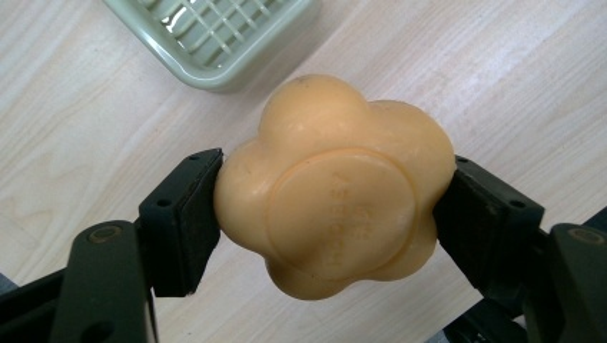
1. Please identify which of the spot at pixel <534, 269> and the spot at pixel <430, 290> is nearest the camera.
The spot at pixel <534, 269>
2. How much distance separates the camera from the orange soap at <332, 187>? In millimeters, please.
~74 mm
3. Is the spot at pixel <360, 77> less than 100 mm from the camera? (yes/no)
No
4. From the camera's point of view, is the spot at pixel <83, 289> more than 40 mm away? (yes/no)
Yes
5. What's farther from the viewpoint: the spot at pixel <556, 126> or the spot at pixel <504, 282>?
The spot at pixel <556, 126>
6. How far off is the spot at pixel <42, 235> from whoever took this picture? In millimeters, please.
~196 mm
